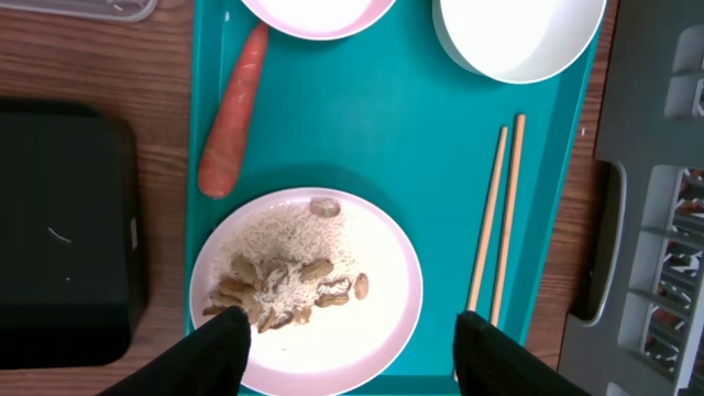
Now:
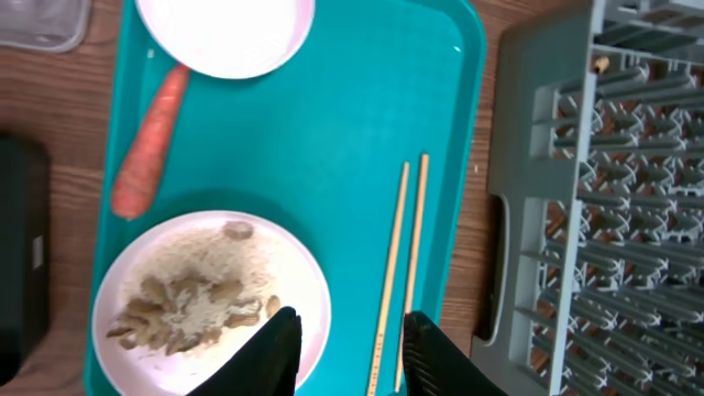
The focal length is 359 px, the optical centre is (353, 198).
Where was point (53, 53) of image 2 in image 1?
[128, 23]
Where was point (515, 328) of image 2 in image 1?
[628, 311]
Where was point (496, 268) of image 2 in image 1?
[599, 243]
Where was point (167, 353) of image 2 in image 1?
[259, 330]
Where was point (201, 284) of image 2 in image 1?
[291, 264]
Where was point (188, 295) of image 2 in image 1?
[279, 275]
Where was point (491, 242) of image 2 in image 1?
[594, 214]
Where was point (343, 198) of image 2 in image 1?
[434, 169]
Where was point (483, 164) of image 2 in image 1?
[591, 126]
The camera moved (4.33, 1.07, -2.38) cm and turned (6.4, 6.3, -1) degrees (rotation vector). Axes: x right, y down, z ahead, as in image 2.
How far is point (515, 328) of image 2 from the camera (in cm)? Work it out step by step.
Match in image 1: (628, 311)
Lens distortion: small
With the camera's turn undone = (628, 311) rotated by (-6.4, -6.3, 1) degrees = (577, 351)
Shift in x = 577 - 515 = 62 px
Pixels from centre = 577 - 353 = 224 px
Depth = (focal length * move right - pixels from centre * move ahead) / shift = (359 * 4.33 - 224 * (-2.38)) / 62 = (1554.47 - (-533.12)) / 62 = 2087.59 / 62 = 33.7 cm
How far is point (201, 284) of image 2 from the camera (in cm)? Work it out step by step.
Match in image 1: (291, 264)
Lens distortion: small
With the camera's turn undone = (291, 264) rotated by (-6.4, -6.3, 1) degrees = (245, 307)
Shift in x = 245 - 201 = 44 px
Pixels from centre = 245 - 353 = -108 px
Depth = (focal length * move right - pixels from centre * move ahead) / shift = (359 * 4.33 - (-108) * (-2.38)) / 44 = (1554.47 - 257.04) / 44 = 1297.43 / 44 = 29.5 cm
